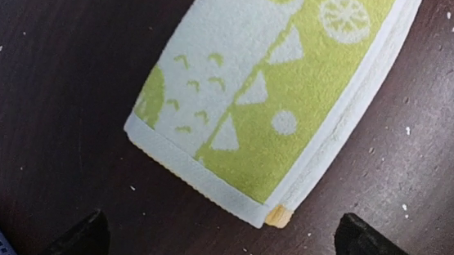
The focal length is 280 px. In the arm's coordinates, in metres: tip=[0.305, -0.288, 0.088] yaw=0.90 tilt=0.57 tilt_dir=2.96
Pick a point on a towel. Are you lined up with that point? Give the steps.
Towel: at (280, 54)
Where the gripper would land: (256, 185)
Offset right in the image: about 0.015 m
Offset up in the image: about 0.079 m
Image right, in the arm's axes = (cos(yaw), sin(yaw)) = (cos(0.90), sin(0.90)) = (0.622, 0.783)
Image up, in the arm's axes = (-sin(yaw), cos(yaw)) = (-0.783, 0.622)
Move = offset right * image right + offset up * image up = 0.015 * (0.622, 0.783) + 0.079 * (-0.783, 0.622) = (-0.053, 0.061) m
New position = tip + move = (0.305, -0.288) + (-0.053, 0.061) = (0.252, -0.227) m
Distance to move = sqrt((-0.053)^2 + 0.061^2) = 0.081 m
Lined up (within 0.02 m)? 0.081 >= 0.02, so no
